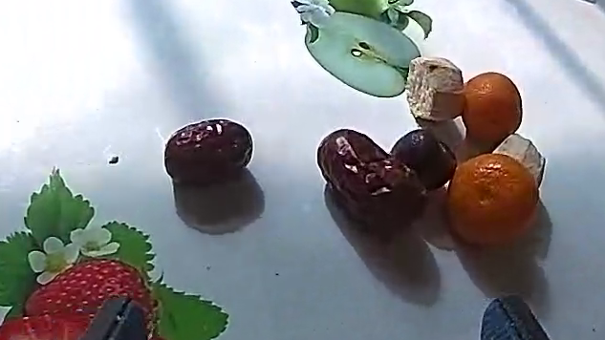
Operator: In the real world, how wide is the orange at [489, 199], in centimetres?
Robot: 3.4 centimetres
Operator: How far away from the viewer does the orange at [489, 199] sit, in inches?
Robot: 8.0 inches
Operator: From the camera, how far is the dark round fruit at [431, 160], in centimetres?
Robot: 21.7 centimetres
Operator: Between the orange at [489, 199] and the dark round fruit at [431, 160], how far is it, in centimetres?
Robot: 2.7 centimetres
